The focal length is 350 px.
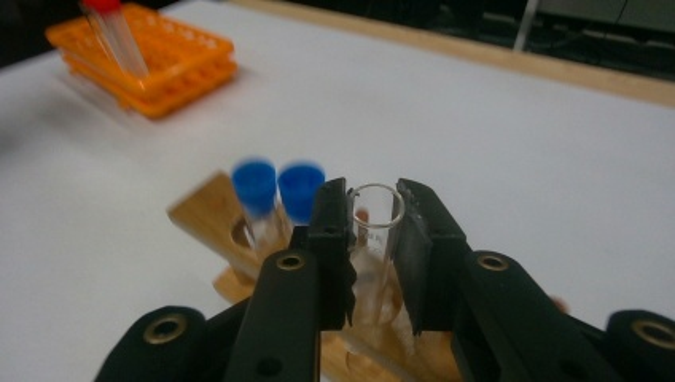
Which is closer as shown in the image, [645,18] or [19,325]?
[19,325]

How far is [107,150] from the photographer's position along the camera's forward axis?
342 millimetres

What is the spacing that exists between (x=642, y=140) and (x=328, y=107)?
0.955 ft

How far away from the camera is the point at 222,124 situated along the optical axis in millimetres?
361

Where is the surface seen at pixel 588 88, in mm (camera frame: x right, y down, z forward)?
(294, -119, 401)

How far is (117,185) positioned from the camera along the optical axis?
0.306 metres

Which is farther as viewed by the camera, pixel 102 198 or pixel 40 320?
pixel 102 198

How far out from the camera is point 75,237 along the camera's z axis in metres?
0.267

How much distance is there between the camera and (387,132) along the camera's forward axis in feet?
1.099

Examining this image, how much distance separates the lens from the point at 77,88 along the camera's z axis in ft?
1.430

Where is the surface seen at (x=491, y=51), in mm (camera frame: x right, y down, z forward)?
(214, -193, 479)

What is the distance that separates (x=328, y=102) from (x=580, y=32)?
202.3cm

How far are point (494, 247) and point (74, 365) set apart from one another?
27.3cm

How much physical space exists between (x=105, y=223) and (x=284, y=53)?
0.309 m

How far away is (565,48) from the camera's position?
5.550ft

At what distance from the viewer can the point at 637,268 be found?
0.222m

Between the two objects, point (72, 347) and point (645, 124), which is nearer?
point (72, 347)

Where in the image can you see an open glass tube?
(374,218)
